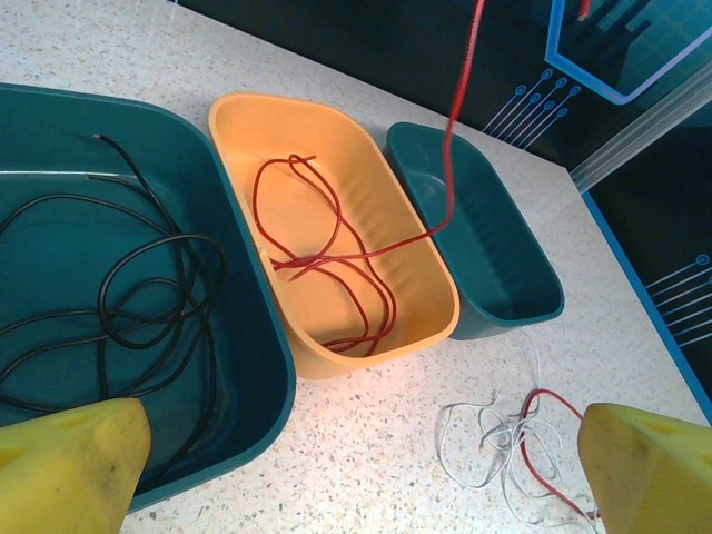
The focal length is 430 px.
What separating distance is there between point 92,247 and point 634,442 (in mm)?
311

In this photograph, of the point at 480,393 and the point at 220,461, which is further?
the point at 480,393

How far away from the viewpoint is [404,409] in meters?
0.351

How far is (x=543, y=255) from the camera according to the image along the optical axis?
1.543ft

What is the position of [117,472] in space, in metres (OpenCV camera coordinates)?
(-0.047, 0.040, 0.084)

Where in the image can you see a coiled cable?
[167,237]

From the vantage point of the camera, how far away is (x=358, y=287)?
0.392 m

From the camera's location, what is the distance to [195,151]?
0.310 meters

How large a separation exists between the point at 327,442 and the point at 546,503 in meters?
0.217

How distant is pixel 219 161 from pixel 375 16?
365mm

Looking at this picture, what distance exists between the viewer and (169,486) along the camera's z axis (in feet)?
0.607

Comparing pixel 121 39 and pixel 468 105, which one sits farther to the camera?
pixel 468 105

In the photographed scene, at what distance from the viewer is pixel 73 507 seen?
0.236ft

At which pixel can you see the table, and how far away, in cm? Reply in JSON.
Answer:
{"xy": [379, 411], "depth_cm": 33.8}

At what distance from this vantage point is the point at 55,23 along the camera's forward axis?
377mm

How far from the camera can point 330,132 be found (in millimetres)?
425

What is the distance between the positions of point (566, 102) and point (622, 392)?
473 millimetres

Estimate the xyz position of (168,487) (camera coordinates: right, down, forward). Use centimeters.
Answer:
(-8.1, 9.5, 18.5)

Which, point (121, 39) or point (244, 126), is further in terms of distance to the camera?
point (121, 39)
